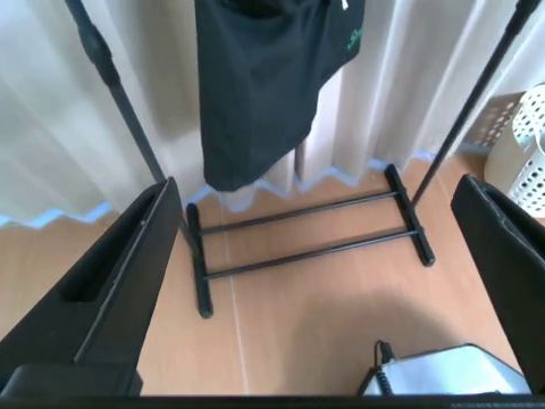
Looking at this photo, would you say the surface at (253, 173) is nearer to the camera than the surface at (405, 257)?
Yes.
Tell me if the surface at (283, 268) is beyond 2 ft from the camera.
Yes.
How far is the surface at (362, 240) from me, looking through this camera? In feet, please.
Estimated at 4.2 ft.
When you look at this photo, can you tell me which of the two, the surface at (15, 131) or the surface at (342, 218), is positioned farther away from the camera that took it?
That's the surface at (342, 218).
What's the depth to the surface at (291, 305)? In feet, please.
Its depth is about 3.9 ft.
